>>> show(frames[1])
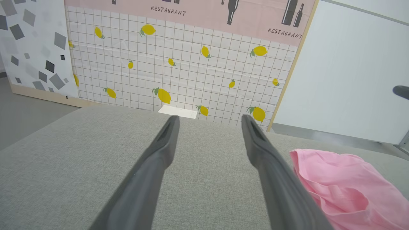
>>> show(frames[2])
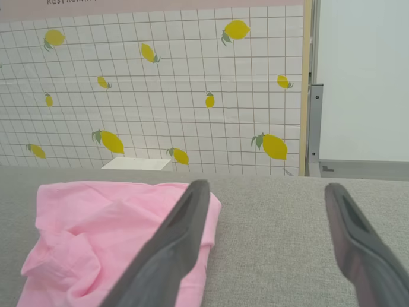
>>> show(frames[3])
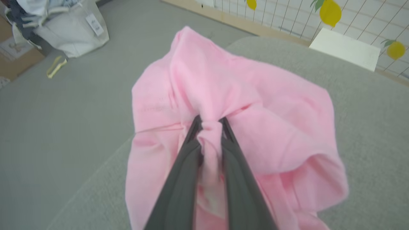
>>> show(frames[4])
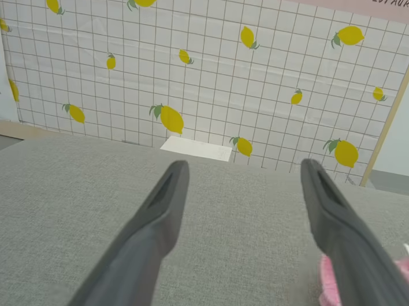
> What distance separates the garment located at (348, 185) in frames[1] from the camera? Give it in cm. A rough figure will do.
22
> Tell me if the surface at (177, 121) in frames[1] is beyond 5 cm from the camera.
yes
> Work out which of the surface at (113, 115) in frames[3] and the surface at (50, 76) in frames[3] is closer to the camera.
surface at (113, 115) in frames[3]
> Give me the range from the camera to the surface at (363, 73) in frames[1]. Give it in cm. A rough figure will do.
90
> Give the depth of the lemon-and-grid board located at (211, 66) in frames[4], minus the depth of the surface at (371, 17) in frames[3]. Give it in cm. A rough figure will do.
37
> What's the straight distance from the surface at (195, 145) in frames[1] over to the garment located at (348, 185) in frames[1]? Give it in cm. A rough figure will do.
26
